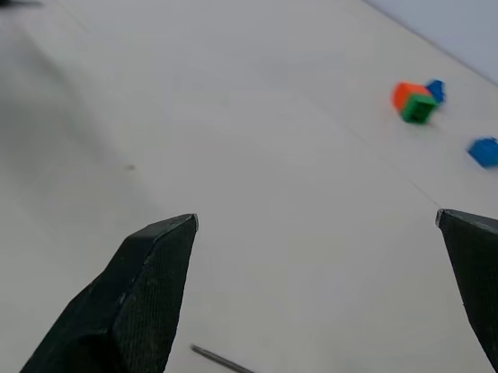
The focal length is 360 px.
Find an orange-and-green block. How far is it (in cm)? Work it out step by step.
Pixel: (414, 102)
Endpoints: (396, 85), (428, 117)
Apparent span = √((428 − 396)² + (117 − 85)²) = 45 px
True span ≈ 5.6 cm
Depth = focal length × true span ÷ apparent span = 360 × 5.6 ÷ 45 = 44.8 cm
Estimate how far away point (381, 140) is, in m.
0.38
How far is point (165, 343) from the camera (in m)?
0.08
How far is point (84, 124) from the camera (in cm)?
28.1
